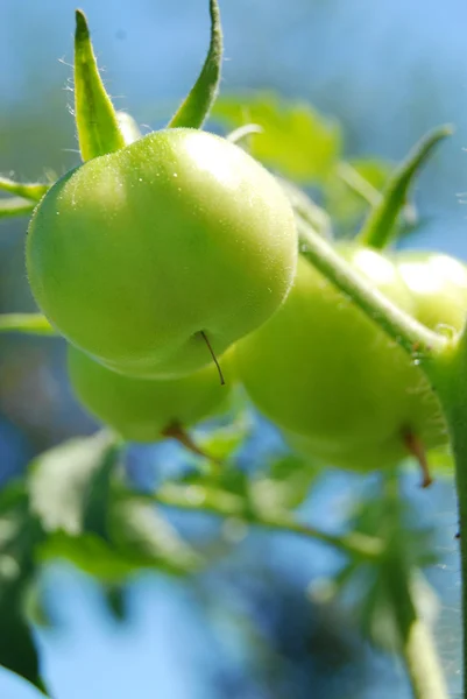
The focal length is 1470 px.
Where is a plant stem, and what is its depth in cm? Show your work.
Location: (256, 519)
Endpoints: (138, 495), (380, 551)
Span in pixels = √((380 − 138)² + (551 − 495)²) = 248 px
True span ≈ 7.8 cm
Depth = focal length × true span ÷ span in pixels = 1470 × 7.8 ÷ 248 = 46.2 cm
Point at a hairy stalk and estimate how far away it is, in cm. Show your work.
Location: (374, 302)
Endpoints: (302, 238), (434, 355)
Span in pixels = √((434 − 302)² + (355 − 238)²) = 176 px
True span ≈ 3.8 cm
Depth = focal length × true span ÷ span in pixels = 1470 × 3.8 ÷ 176 = 31.7 cm
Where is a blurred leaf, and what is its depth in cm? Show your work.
Location: (389, 571)
Endpoints: (384, 649), (394, 491)
Span in pixels = √((394 − 384)² + (649 − 491)²) = 158 px
True span ≈ 4.8 cm
Depth = focal length × true span ÷ span in pixels = 1470 × 4.8 ÷ 158 = 44.7 cm
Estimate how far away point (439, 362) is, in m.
0.31
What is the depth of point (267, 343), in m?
0.36
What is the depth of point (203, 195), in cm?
29.2
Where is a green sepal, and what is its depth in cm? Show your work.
Location: (92, 100)
Endpoints: (77, 9), (101, 154)
Span in pixels = √((101 − 77)² + (154 − 9)²) = 147 px
True span ≈ 3.1 cm
Depth = focal length × true span ÷ span in pixels = 1470 × 3.1 ÷ 147 = 31.0 cm
